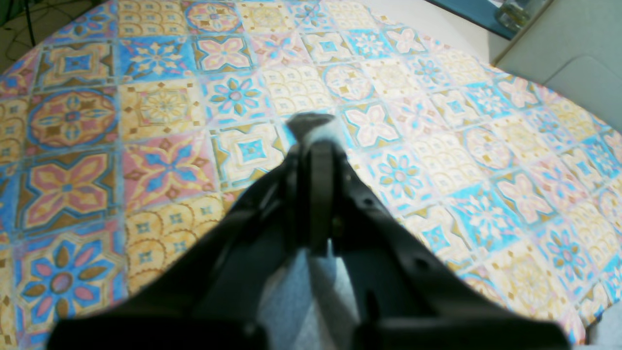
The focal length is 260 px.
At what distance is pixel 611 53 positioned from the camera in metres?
0.468

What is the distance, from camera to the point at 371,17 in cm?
55.4

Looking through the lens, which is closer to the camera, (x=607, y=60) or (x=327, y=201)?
(x=327, y=201)

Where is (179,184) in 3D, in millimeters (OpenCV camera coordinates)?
(-146, 8, 281)

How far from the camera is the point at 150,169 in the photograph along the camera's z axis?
284mm

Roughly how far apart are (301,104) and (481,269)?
31.0 cm

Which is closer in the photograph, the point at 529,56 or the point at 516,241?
the point at 516,241

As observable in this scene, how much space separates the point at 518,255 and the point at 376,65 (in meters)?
0.358

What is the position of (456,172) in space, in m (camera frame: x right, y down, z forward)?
(0.198, -0.007, 0.374)

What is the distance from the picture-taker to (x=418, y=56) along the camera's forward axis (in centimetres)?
51.1

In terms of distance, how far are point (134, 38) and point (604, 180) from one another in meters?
0.774

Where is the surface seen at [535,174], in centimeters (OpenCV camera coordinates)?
(33.8, -0.4, 40.4)

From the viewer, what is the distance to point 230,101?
356 millimetres

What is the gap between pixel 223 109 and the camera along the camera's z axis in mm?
347

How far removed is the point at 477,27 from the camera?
63.2 cm

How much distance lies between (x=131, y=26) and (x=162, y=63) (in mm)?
100

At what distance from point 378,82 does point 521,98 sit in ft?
0.975

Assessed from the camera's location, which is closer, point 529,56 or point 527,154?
point 527,154

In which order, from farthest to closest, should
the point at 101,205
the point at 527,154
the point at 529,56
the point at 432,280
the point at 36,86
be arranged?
1. the point at 529,56
2. the point at 527,154
3. the point at 36,86
4. the point at 101,205
5. the point at 432,280

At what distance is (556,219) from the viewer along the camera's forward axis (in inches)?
14.36

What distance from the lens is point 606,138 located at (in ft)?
1.624

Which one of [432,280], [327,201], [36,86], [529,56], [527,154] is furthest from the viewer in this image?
[529,56]

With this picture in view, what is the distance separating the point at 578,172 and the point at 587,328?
0.256 metres
